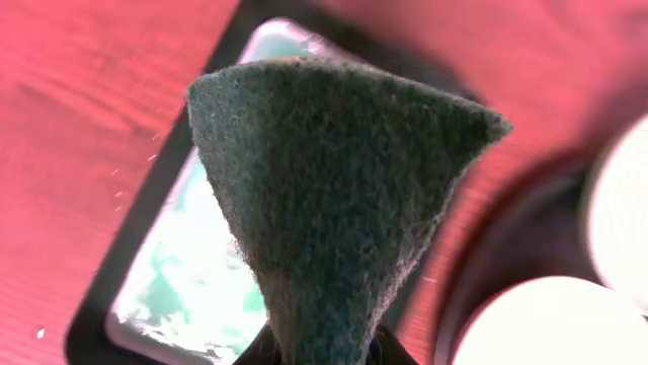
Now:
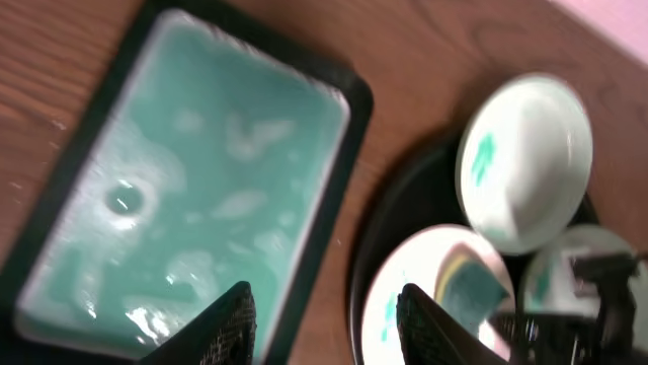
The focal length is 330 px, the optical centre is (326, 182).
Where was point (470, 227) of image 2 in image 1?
[600, 276]
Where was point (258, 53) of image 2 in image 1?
[355, 60]
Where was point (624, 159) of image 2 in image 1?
out of view
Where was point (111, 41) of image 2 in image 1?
[208, 50]
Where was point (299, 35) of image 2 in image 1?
[400, 40]
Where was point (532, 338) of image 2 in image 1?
out of view
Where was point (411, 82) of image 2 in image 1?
[533, 93]
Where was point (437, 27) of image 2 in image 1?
[572, 25]
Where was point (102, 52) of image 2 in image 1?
[198, 62]
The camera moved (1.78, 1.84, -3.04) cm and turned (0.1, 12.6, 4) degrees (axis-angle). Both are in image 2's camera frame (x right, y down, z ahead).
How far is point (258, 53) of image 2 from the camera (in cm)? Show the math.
In image 1: (355, 60)
Lens distortion: small
Without the rotation = (355, 60) rotated by (-0.1, -12.6, -4) degrees = (273, 61)
Parallax in x = 273 - 258 = 15 px
Pixels from centre = 273 - 326 = -53 px
Depth = (focal length * move right - pixels from centre * move ahead) / parallax = (330 * 1.78 - (-53) * (-3.04)) / 15 = (587.4 - 161.12) / 15 = 426.28 / 15 = 28.4 cm
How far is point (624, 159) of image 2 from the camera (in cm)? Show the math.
In image 1: out of view, so can't triangulate
Depth ≈ 47.1 cm
